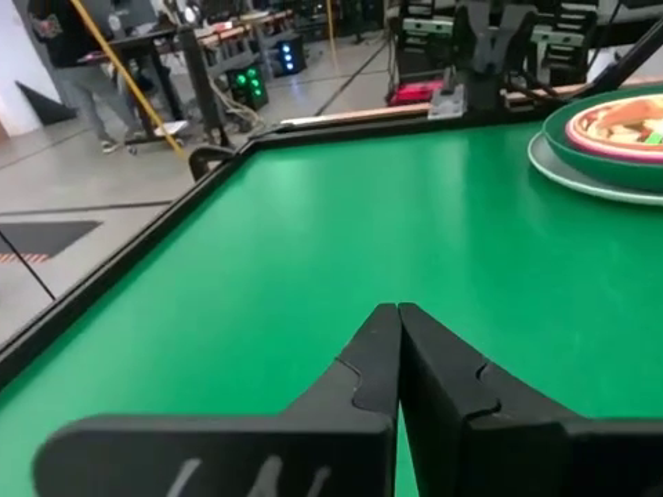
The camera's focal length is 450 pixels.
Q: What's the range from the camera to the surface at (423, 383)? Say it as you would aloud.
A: eight centimetres
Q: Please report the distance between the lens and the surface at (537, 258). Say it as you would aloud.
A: thirty-four centimetres
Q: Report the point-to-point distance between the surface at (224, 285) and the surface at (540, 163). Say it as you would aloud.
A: thirty-three centimetres
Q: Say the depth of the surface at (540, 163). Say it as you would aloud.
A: forty-four centimetres
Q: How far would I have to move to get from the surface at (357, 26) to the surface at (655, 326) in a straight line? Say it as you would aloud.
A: five hundred ninety-seven centimetres
